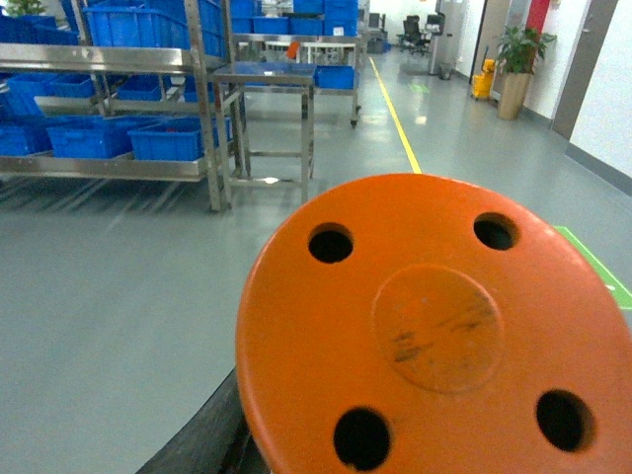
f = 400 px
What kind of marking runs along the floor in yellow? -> Line
I'd like to know which is nearer the camera: pixel [147, 134] or pixel [382, 327]. -> Pixel [382, 327].
Checking: how far is the round orange cap near [434, 325] from my camera right now? -> 7.3 centimeters.
From this vantage point, how far off is pixel [418, 361]? -> 7.2 centimeters.
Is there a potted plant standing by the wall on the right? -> Yes, a potted plant stands there.
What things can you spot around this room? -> Blue bins, metal racks, a metal table, a potted plant and a round orange object with holes
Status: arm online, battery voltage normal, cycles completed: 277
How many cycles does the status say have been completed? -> 277 cycles
